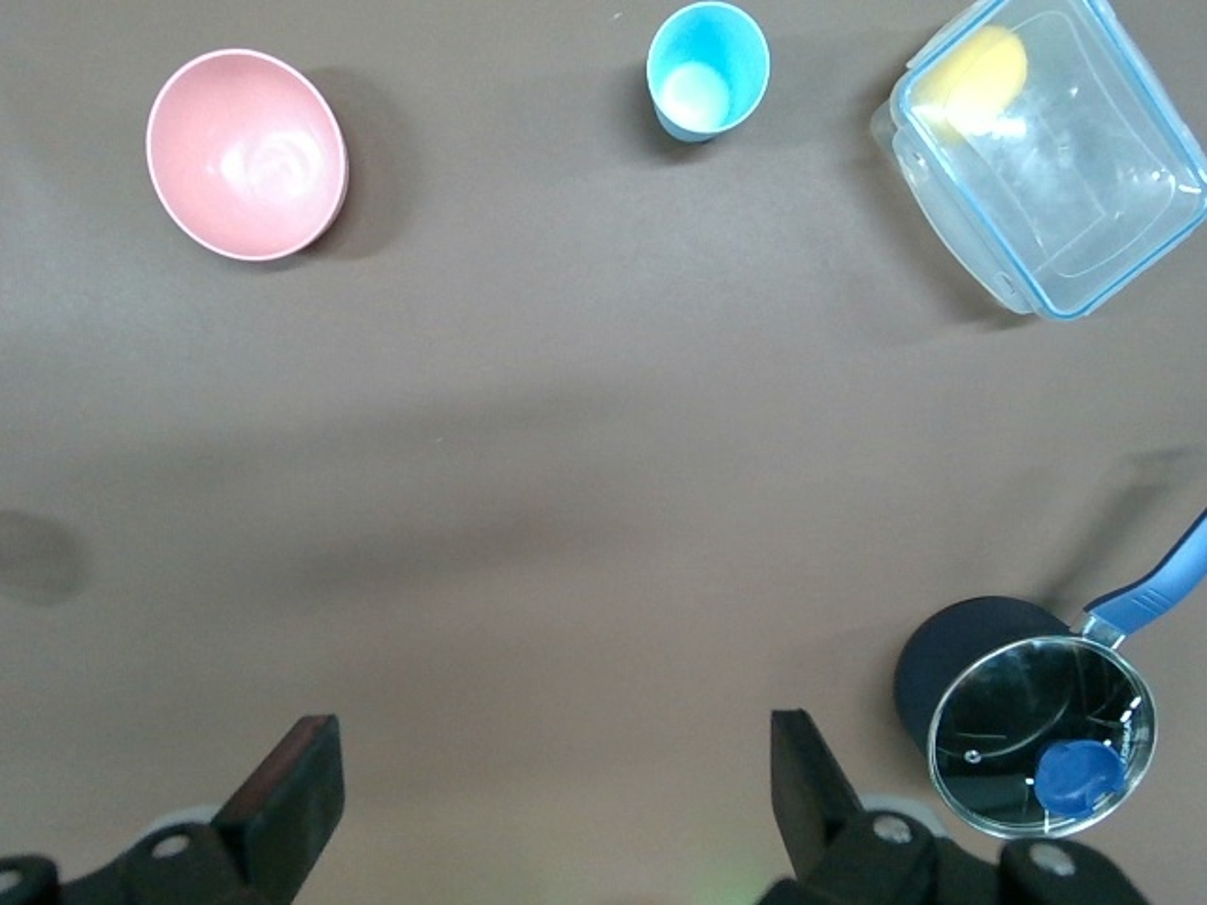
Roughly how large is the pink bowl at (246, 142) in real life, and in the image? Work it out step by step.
Actual span ≈ 13.5 cm
Edges: (178, 223), (314, 87)
Apparent span = √((314 − 178)² + (223 − 87)²) = 192 px
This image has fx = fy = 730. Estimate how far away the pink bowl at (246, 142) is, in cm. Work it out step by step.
Depth = focal length × actual span / apparent span = 730 × 13.5 / 192 = 51.3 cm
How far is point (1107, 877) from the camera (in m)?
0.092
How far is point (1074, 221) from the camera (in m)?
0.492
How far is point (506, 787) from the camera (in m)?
0.659
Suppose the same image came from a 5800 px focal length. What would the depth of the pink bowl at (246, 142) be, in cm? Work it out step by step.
Depth = focal length × actual span / apparent span = 5800 × 13.5 / 192 = 407.8 cm
